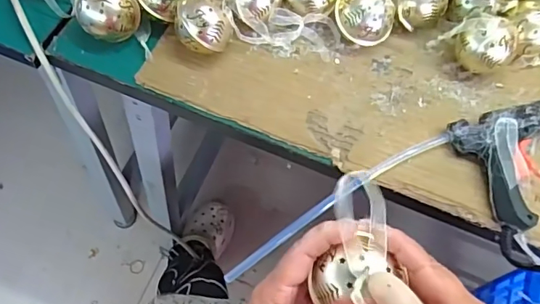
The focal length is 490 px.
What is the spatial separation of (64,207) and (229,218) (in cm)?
40.4

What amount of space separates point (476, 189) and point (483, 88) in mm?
117

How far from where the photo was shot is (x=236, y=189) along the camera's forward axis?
1.25m

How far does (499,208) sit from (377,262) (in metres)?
0.19

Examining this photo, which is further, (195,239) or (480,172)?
(195,239)

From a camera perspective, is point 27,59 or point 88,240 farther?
point 88,240

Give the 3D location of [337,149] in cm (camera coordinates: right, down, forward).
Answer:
(6.2, -0.2, 46.1)

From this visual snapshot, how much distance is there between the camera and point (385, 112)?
48.6 cm

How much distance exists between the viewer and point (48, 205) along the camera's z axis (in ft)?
3.84

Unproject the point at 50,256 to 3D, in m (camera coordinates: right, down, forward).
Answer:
(-0.519, 0.247, 1.142)

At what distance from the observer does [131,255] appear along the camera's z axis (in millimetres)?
1149

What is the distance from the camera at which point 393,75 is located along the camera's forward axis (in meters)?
0.51

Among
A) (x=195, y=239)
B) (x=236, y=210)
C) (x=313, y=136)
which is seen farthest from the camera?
(x=236, y=210)

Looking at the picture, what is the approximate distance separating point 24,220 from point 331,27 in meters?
0.97

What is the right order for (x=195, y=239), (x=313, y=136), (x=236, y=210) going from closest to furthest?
(x=313, y=136) → (x=195, y=239) → (x=236, y=210)

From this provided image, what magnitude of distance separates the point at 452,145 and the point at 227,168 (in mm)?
816

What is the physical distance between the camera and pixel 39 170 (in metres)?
1.19

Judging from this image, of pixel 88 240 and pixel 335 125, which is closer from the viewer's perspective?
pixel 335 125

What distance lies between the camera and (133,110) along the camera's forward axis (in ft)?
2.02

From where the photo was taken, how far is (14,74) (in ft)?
3.78

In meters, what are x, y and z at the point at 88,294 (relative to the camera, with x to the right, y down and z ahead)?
(-0.417, 0.329, 1.121)

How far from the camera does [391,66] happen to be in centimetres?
51.6

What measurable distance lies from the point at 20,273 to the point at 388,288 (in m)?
1.07
